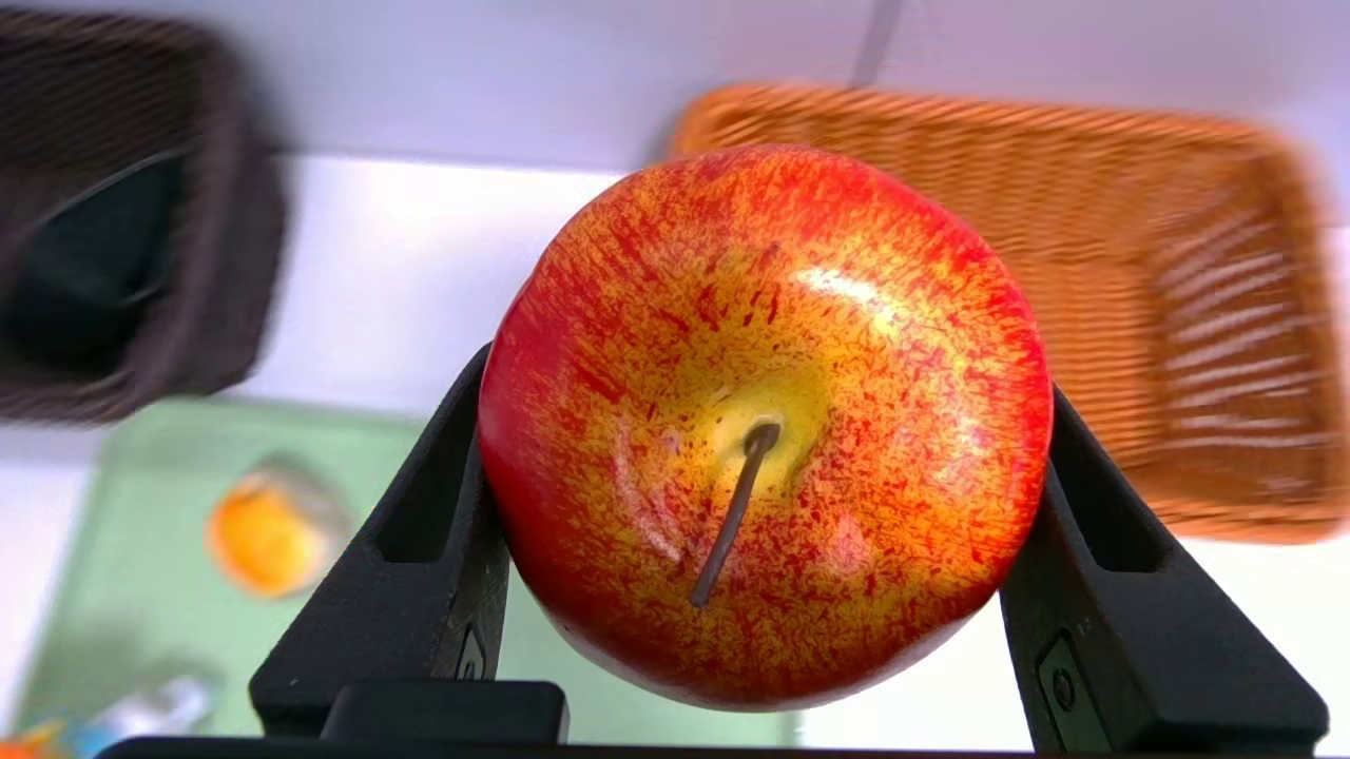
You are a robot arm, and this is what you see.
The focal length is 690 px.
How much jaw opening does the apple require? Give it in centimeters. Answer: 6.7 cm
i need the depth for the apple
Give it in centimeters. Answer: 7.6 cm
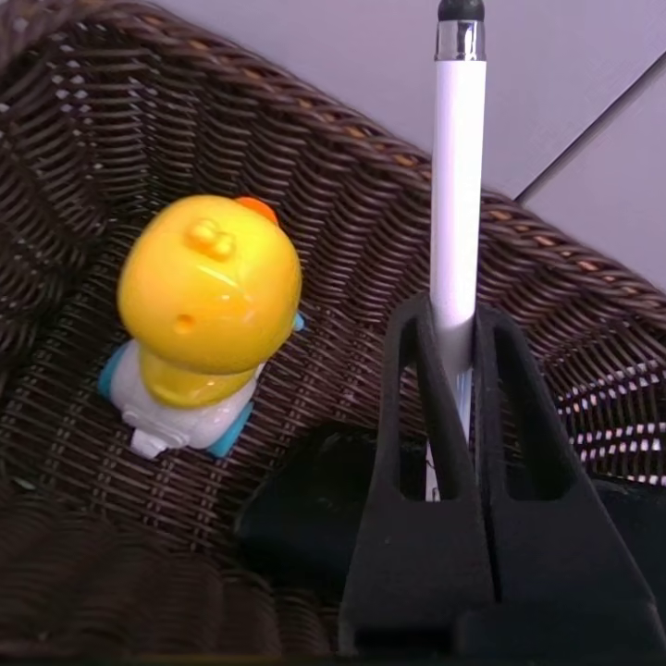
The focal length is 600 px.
How much jaw opening does the yellow duck toy require? Give it in centimeters. Answer: 4.4 cm
i need the depth for the yellow duck toy
Give it in centimeters. Answer: 15.1 cm
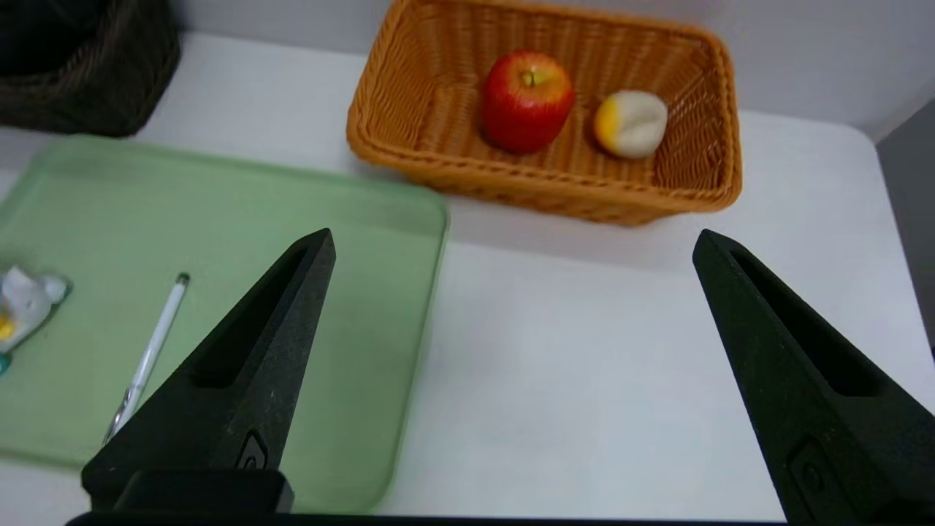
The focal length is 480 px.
i need the depth for the apple at (527, 101)
Give it in centimeters. Answer: 38.1 cm
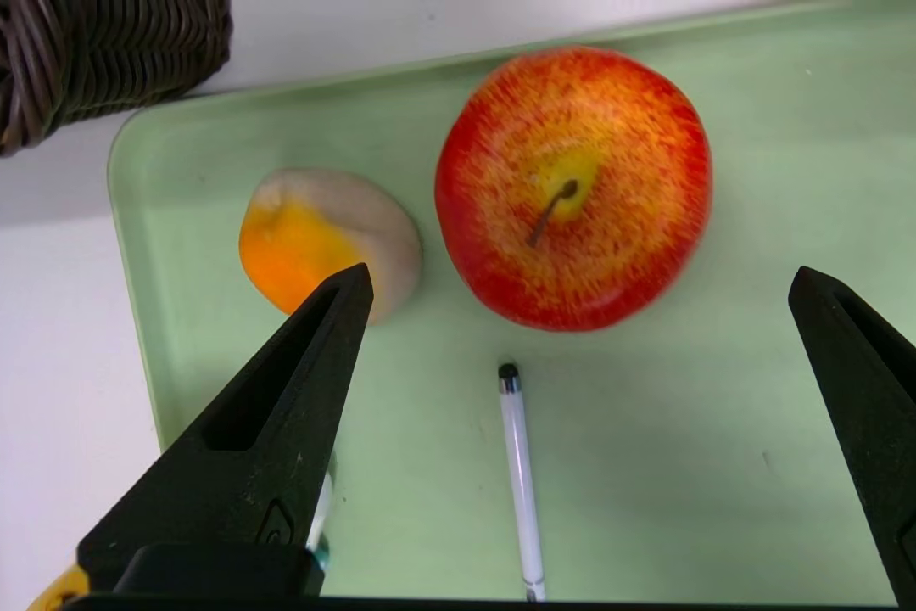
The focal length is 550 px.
i need the depth for the apple at (573, 168)
Give it in centimeters. Answer: 13.4 cm
